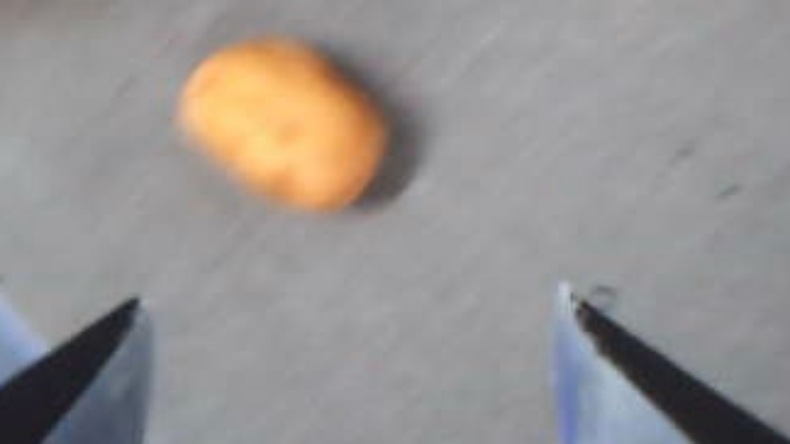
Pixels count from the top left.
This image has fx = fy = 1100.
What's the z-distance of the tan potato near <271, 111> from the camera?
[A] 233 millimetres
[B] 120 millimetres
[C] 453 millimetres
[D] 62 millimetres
C
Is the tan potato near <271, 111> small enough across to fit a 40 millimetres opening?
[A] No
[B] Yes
A
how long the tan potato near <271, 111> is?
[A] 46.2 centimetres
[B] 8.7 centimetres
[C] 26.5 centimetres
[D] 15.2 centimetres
B
